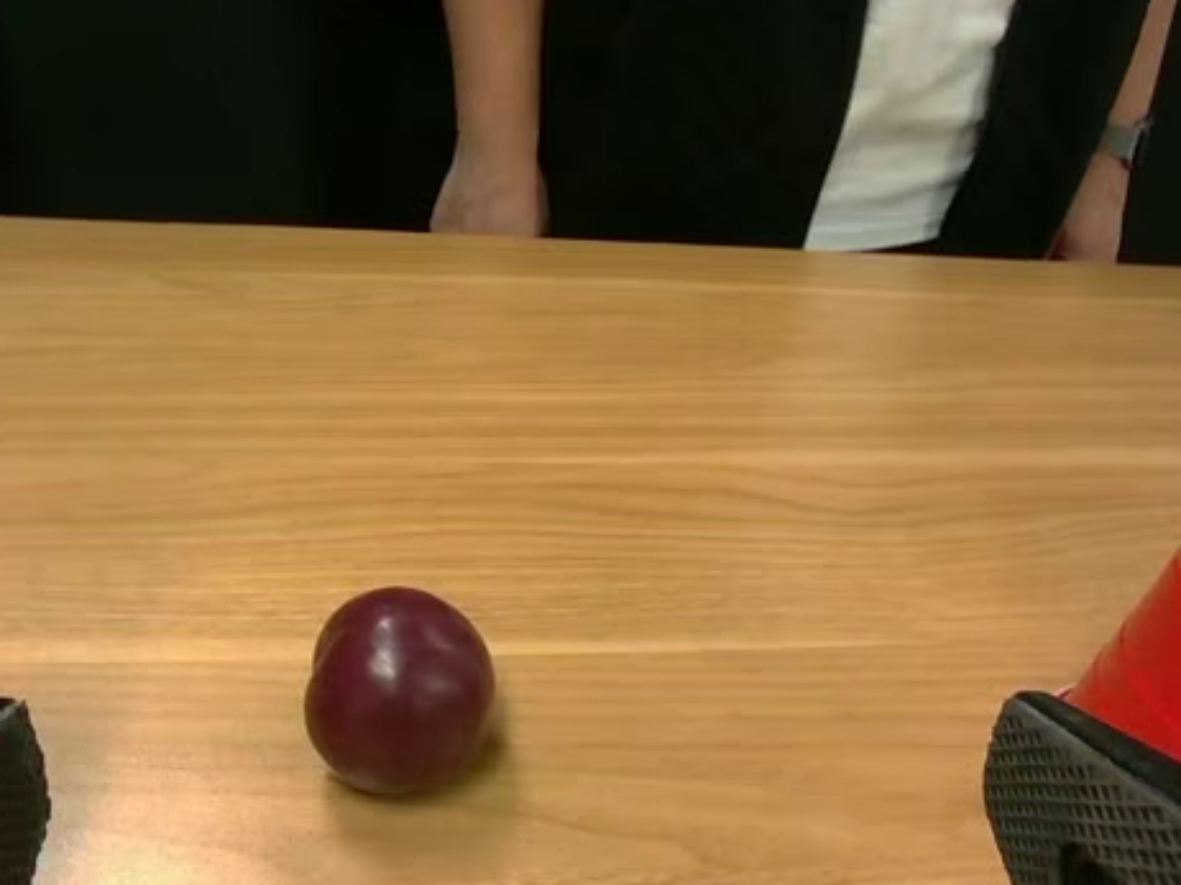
the ball width estimate	0.049 m.
sensor-to-ball distance	0.250 m.
